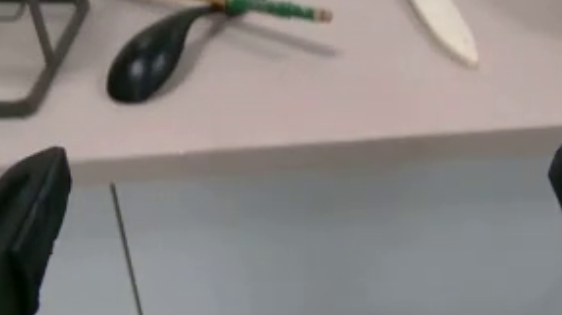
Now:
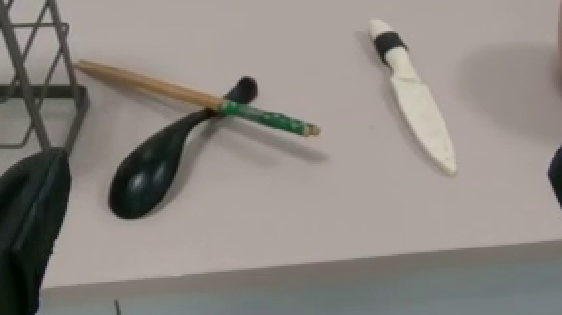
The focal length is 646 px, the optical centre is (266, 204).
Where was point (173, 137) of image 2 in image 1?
[174, 29]
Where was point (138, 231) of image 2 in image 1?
[136, 115]
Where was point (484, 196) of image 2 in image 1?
[508, 85]
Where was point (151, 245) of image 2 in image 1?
[151, 127]
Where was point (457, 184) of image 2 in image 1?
[478, 75]
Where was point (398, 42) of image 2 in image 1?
out of view
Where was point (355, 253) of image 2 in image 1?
[370, 133]
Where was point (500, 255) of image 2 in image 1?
[526, 138]
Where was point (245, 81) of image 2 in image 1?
out of view
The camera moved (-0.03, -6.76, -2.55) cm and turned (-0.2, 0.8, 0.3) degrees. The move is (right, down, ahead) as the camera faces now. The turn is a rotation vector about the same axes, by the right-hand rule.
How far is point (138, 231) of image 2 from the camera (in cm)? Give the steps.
Same point in image 1: (136, 115)
Lens distortion: small
Without the rotation = (136, 115) rotated by (0.2, -0.8, -0.3) degrees = (126, 113)
Parallax in y = 113 - 231 = -118 px
Pixels from centre = 113 - 204 = -91 px
Depth = (focal length * move down - pixels from centre * move ahead) / parallax = (646 * (-6.76) - (-91) * (-2.55)) / (-118) = (-4366.96 - 232.05) / (-118) = -4599.01 / (-118) = 39.0 cm
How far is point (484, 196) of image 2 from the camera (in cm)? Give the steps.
Same point in image 1: (508, 85)
Lens distortion: small
Without the rotation = (508, 85) rotated by (0.2, -0.8, -0.3) degrees = (497, 82)
Parallax in y = 82 - 196 = -114 px
Pixels from centre = 82 - 204 = -122 px
Depth = (focal length * move down - pixels from centre * move ahead) / parallax = (646 * (-6.76) - (-122) * (-2.55)) / (-114) = (-4366.96 - 311.1) / (-114) = -4678.06 / (-114) = 41.0 cm
